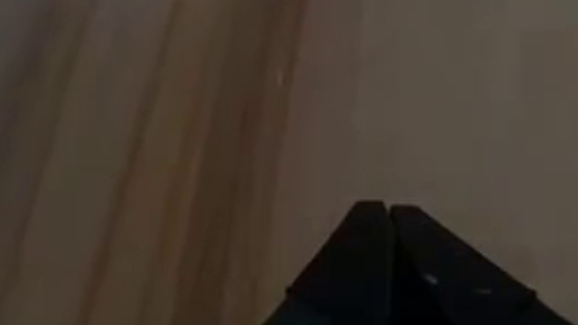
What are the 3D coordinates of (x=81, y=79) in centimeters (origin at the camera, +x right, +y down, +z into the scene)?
(-7.1, -2.9, 25.4)

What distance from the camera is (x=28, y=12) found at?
0.942 ft

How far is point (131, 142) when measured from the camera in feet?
0.754

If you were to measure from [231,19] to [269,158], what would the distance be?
0.061 meters

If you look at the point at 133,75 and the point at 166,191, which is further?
the point at 133,75

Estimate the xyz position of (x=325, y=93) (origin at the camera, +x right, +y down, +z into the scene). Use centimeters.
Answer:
(1.1, -2.1, 21.3)

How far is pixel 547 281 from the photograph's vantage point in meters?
0.161

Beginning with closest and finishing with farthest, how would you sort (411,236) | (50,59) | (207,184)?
(411,236) → (207,184) → (50,59)

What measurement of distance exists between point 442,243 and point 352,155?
108mm

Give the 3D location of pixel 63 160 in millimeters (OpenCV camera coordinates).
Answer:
(-71, -1, 236)

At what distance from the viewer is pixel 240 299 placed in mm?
187

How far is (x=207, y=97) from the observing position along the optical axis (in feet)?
0.750

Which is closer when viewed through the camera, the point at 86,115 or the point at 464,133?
the point at 464,133

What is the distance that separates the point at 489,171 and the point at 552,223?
0.021m

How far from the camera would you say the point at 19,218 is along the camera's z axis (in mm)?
229

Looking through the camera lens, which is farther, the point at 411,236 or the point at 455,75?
the point at 455,75

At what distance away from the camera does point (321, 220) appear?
19.1 centimetres

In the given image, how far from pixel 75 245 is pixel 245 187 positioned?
2.10 inches

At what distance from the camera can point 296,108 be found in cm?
21.3

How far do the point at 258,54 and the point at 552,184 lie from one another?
0.332 feet

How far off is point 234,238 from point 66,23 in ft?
0.412

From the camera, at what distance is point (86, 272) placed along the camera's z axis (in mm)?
209

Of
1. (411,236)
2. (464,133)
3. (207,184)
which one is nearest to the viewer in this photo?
(411,236)
